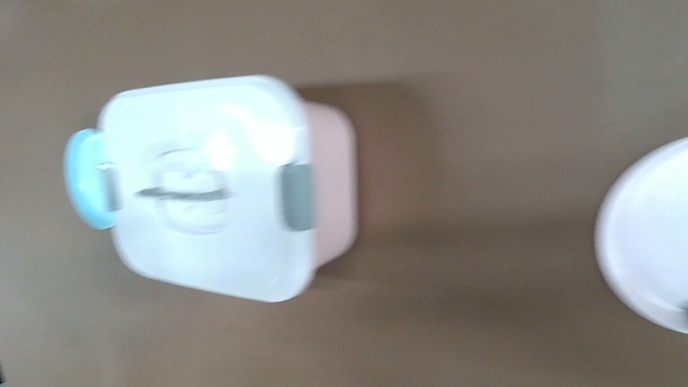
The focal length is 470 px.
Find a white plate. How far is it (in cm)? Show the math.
Location: (670, 220)
Endpoints: (669, 143), (669, 328)
Span in pixels = 328 - 143 = 185 px
Actual span ≈ 17.3 cm
Depth = focal length * actual span / span in pixels = 470 * 17.3 / 185 = 44.0 cm
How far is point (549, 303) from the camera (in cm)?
50.9
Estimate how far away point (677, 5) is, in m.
0.40
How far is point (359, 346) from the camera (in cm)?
65.6
